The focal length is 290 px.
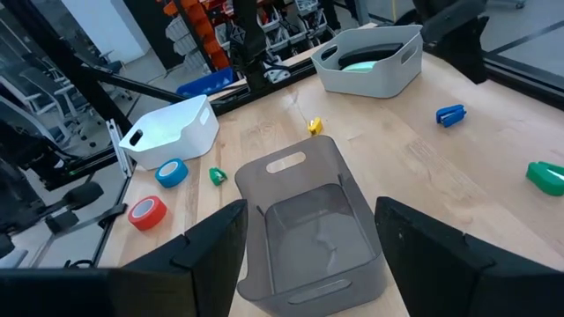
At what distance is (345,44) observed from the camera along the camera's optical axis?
0.637 meters

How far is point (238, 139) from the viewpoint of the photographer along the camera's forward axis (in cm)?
61.9

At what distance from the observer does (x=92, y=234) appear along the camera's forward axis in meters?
0.561

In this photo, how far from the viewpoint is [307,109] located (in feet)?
1.997

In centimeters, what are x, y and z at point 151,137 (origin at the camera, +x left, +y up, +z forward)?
(31.9, 5.4, 68.7)

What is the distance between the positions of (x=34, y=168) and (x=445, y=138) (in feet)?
3.058

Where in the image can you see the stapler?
(362, 63)

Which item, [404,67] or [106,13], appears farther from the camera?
[106,13]

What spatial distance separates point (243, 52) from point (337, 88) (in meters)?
0.231

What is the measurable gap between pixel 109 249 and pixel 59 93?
3.872 metres

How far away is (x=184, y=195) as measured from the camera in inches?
20.99

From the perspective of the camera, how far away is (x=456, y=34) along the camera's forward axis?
0.312 meters

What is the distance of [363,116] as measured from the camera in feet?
1.696

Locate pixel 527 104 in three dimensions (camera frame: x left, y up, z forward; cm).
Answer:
(-34.4, 7.9, 39.8)

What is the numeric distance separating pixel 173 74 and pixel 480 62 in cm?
445.2

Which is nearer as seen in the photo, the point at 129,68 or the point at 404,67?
the point at 404,67

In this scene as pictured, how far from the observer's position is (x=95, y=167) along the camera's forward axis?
766mm

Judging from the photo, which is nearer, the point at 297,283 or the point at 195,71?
the point at 297,283
